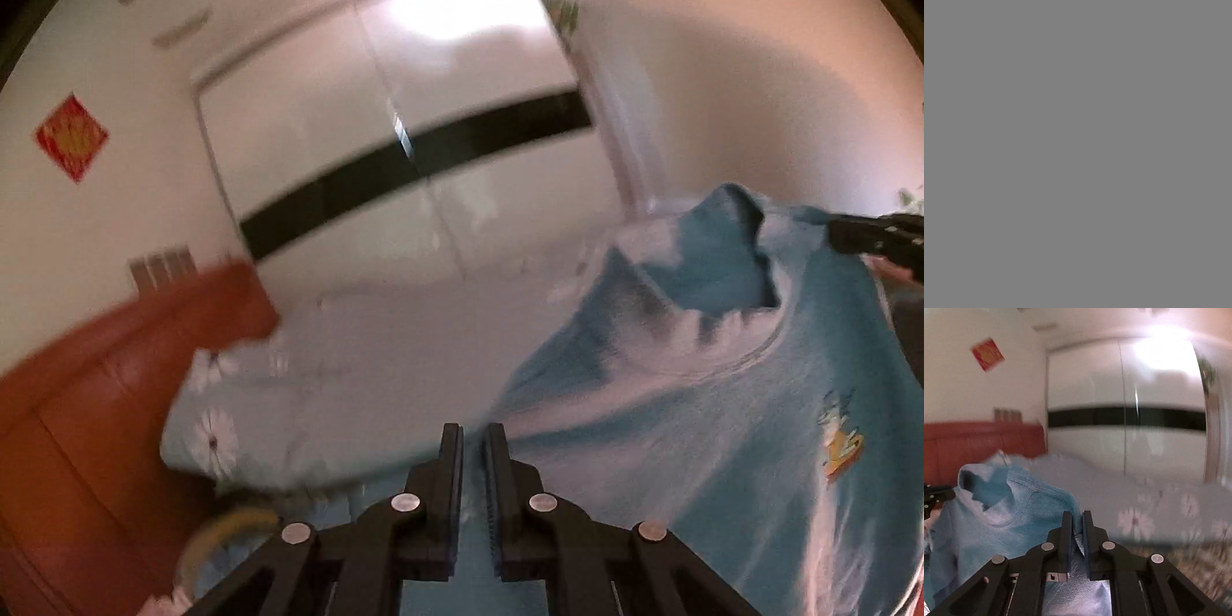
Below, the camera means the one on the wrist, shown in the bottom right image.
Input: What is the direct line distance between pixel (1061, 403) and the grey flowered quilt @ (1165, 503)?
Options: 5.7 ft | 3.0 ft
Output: 5.7 ft
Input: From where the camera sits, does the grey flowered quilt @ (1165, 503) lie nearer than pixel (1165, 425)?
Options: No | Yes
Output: Yes
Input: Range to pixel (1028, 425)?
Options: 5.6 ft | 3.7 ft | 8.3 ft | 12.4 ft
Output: 5.6 ft
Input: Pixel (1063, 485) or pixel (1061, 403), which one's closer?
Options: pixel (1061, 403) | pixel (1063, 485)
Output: pixel (1063, 485)
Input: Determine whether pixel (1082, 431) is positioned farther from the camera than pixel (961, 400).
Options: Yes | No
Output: Yes
